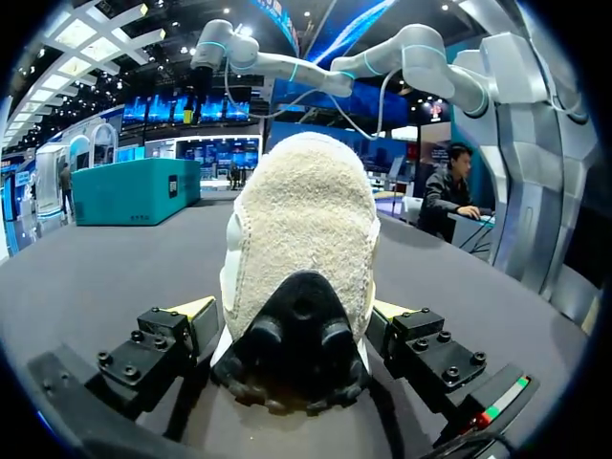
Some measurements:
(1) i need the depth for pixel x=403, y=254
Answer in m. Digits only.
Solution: 0.28
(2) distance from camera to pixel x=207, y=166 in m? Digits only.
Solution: 4.80
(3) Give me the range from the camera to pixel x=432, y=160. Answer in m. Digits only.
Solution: 3.84
